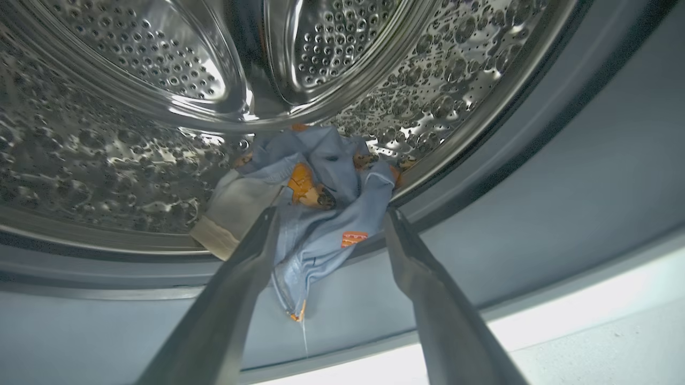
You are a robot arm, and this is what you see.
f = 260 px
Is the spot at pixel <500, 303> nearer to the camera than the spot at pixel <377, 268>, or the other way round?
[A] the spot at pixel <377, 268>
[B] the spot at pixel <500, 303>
B
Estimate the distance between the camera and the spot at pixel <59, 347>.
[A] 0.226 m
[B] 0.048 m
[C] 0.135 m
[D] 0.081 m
C
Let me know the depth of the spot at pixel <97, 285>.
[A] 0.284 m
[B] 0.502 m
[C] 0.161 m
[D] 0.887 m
C
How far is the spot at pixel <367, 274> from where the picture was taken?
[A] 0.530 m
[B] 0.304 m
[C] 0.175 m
C
